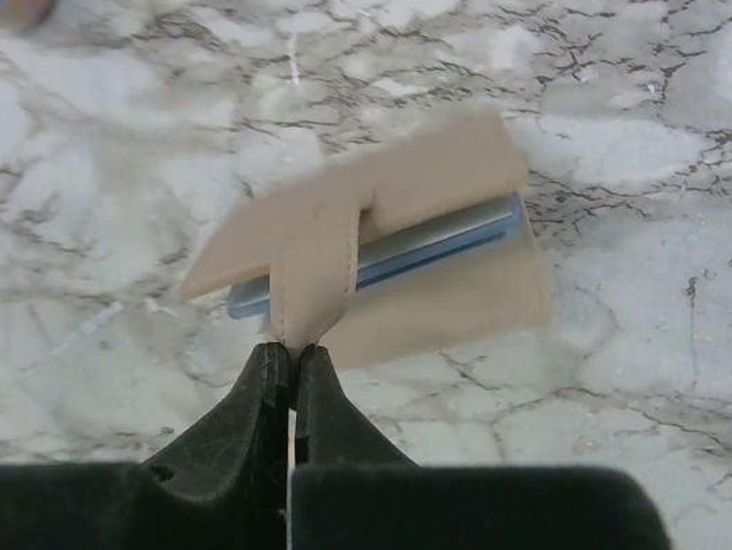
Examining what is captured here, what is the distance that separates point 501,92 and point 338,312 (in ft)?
0.431

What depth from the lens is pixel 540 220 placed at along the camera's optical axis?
0.781 feet

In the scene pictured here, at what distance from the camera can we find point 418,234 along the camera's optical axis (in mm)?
173

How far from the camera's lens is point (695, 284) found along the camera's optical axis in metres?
0.228

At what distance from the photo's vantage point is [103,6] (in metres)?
0.271

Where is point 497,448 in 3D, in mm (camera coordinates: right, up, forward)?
(55, -73, 257)

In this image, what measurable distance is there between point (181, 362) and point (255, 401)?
0.203 meters

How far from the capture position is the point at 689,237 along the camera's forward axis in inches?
8.90

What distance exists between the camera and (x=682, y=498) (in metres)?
0.241

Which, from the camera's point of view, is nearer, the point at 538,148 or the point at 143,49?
the point at 538,148

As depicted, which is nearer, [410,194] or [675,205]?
[410,194]

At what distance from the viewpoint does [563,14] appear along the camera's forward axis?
0.737 ft

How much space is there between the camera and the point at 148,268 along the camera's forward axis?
28.7cm

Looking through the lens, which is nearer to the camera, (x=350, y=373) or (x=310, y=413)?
(x=310, y=413)

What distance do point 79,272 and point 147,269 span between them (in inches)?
1.64

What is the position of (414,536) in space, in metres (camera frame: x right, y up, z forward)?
(0.002, -0.014, 0.031)

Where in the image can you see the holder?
(449, 299)

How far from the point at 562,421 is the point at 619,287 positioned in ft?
0.192
